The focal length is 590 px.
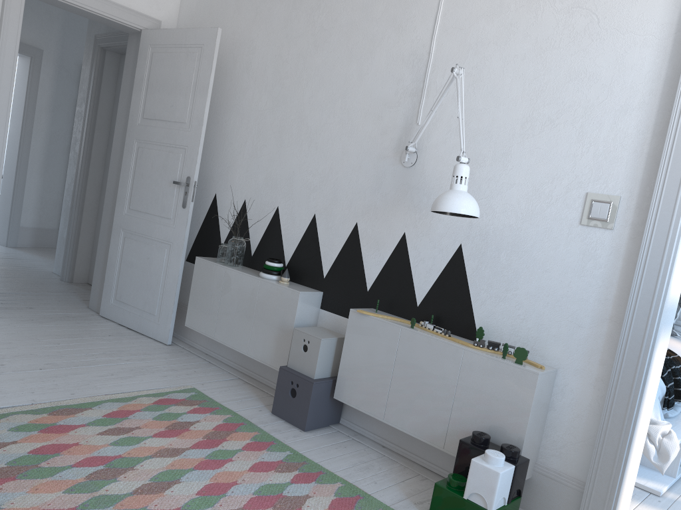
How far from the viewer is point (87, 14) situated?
13.0 feet

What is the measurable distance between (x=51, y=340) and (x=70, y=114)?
4.19 m

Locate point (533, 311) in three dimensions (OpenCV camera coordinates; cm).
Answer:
(80, 21, 244)

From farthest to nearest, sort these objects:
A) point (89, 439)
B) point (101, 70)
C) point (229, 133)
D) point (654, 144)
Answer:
point (101, 70) > point (229, 133) > point (89, 439) > point (654, 144)

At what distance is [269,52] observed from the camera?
364 centimetres

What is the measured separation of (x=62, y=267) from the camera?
208 inches

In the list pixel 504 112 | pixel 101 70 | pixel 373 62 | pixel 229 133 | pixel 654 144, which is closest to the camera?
pixel 654 144

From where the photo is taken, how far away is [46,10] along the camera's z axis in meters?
6.34

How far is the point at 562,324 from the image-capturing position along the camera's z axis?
92.7 inches

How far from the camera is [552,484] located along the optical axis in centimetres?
233

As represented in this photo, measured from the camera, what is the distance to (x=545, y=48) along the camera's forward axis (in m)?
2.46

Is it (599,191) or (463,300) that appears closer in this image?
(599,191)

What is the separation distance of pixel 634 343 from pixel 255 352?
1.95 m

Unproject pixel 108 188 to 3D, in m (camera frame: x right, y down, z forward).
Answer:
(-1.72, -0.53, 4.37)

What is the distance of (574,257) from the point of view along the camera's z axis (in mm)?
2339

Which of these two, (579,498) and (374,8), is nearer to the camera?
(579,498)

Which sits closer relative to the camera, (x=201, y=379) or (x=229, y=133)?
(x=201, y=379)

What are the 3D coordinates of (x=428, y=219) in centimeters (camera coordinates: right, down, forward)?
(42, -19, 280)

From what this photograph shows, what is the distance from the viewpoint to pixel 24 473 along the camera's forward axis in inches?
80.0

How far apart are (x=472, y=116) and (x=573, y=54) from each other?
49cm

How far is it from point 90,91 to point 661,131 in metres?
4.55

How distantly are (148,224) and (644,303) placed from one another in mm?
3082

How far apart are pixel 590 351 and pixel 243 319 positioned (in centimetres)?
189
